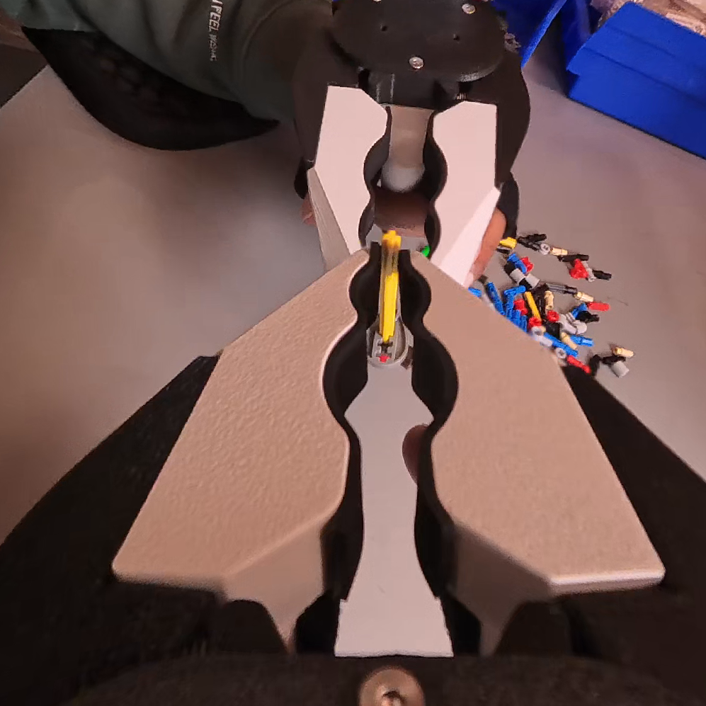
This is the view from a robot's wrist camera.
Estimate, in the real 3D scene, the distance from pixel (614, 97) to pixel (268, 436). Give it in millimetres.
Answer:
575
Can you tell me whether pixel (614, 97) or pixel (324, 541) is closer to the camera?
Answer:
pixel (324, 541)
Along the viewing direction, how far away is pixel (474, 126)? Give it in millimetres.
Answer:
211
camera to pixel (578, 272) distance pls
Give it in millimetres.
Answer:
381
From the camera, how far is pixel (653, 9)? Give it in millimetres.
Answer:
478
